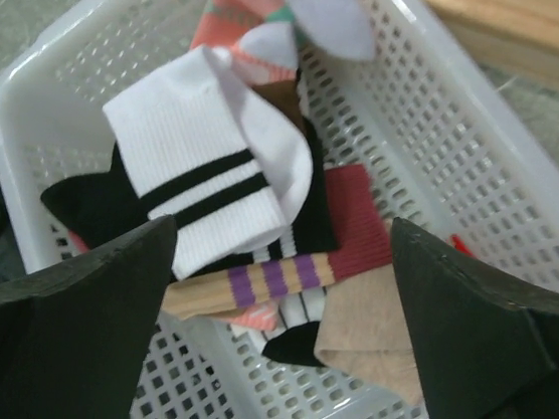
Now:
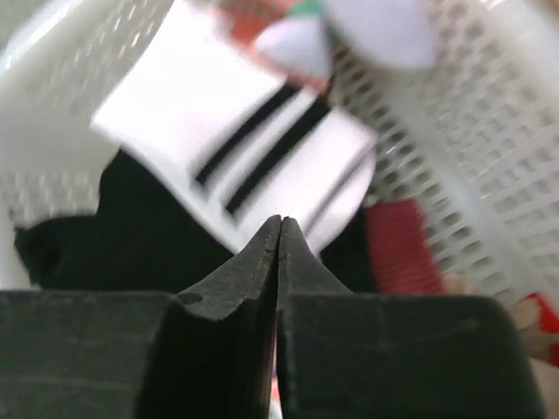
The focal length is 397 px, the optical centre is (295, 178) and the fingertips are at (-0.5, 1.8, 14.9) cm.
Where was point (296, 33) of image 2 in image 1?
[270, 35]
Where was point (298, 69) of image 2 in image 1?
[272, 64]
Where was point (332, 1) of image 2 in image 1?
[298, 10]
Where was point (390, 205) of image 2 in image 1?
[345, 172]
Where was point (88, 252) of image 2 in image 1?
[105, 199]
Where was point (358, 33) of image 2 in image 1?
[316, 32]
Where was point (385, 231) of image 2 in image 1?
[341, 189]
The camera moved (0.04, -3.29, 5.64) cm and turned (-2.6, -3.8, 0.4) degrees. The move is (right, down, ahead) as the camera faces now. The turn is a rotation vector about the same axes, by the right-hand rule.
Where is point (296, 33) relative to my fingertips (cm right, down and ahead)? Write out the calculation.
Same point in image 1: (270, 35)
Lens distortion: small, but the shift is too small to rely on once the turn is undone
Depth ≈ 18.6 cm
Right of the camera = (x - centre x) · depth / focal length = (296 - 295) · 18.6 / 397 = 0.0 cm
Down from the camera = (y - centre y) · depth / focal length = (33 - 178) · 18.6 / 397 = -6.8 cm
From the fingertips = (right, down, depth) - fingertips = (0.0, -6.8, 18.6) - (-0.5, 1.8, 14.9) = (0.5, -8.6, 3.7) cm
Would the fingertips close on that exact spot? no
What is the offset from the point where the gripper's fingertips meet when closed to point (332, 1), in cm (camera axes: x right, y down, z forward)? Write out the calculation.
Same point in image 1: (298, 10)
Lens distortion: small, but the shift is too small to rely on once the turn is undone
Depth ≈ 14.5 cm
Right of the camera = (x - centre x) · depth / focal length = (332 - 295) · 14.5 / 397 = 1.4 cm
Down from the camera = (y - centre y) · depth / focal length = (1 - 178) · 14.5 / 397 = -6.5 cm
From the fingertips = (right, down, depth) - fingertips = (1.4, -6.5, 14.5) - (-0.5, 1.8, 14.9) = (1.9, -8.3, -0.4) cm
Would the fingertips close on that exact spot? no
